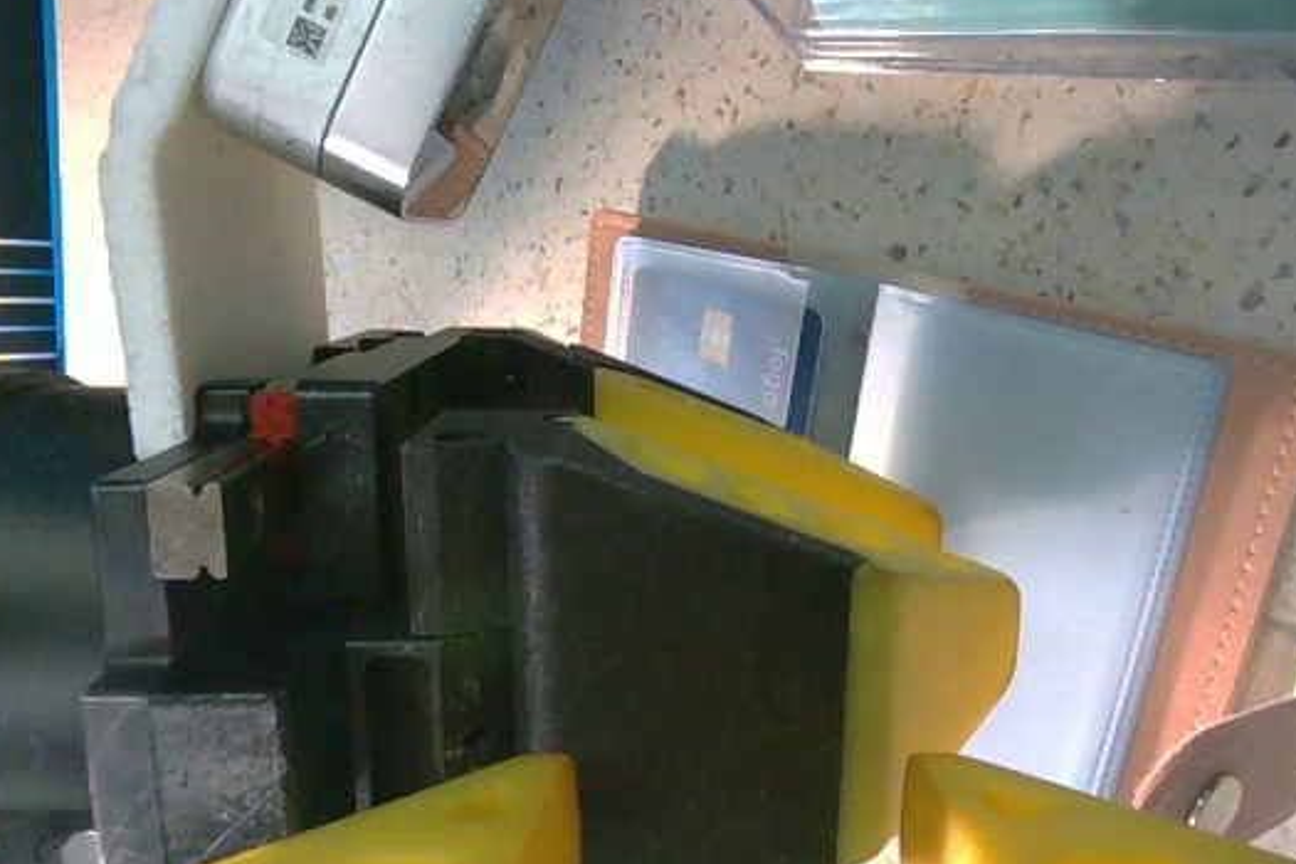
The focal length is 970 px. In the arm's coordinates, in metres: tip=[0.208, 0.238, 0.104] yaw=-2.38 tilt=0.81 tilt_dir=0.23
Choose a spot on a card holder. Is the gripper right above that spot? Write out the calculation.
Card holder: pixel (1255, 680)
Spot straight below the gripper: (765, 789)
Gap right in the image ≈ 0.024 m
Gap up in the image ≈ -0.005 m, after correcting for the viewing angle (in raw pixels, the point is above the landing spot)
Image right, in the arm's axes = (cos(yaw), sin(yaw)) = (cos(-2.38), sin(-2.38)) = (-0.724, -0.690)
Image up, in the arm's axes = (-sin(yaw), cos(yaw)) = (0.690, -0.724)
Move = gap right * image right + gap up * image up = 0.024 * (-0.724, -0.690) + (-0.005) * (0.690, -0.724) = (-0.021, -0.013) m
Target = tip + move = (0.208, 0.238) + (-0.021, -0.013) = (0.187, 0.225) m
Distance to move = sqrt((-0.021)^2 + (-0.013)^2) = 0.025 m
Lined up (within 0.02 m)? 0.025 >= 0.02, so no
